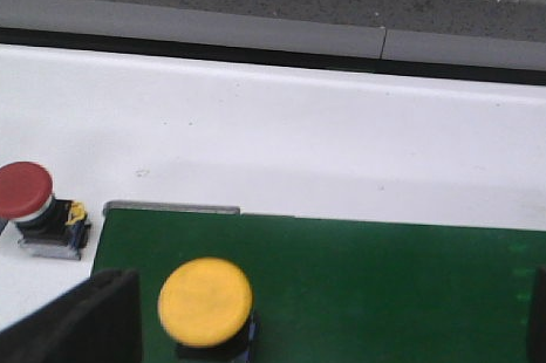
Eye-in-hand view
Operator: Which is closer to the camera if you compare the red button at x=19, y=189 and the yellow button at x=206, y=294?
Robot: The yellow button
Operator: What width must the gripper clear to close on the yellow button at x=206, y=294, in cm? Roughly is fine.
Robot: About 4 cm
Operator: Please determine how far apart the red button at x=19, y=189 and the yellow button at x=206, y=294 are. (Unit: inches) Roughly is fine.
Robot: About 6 in
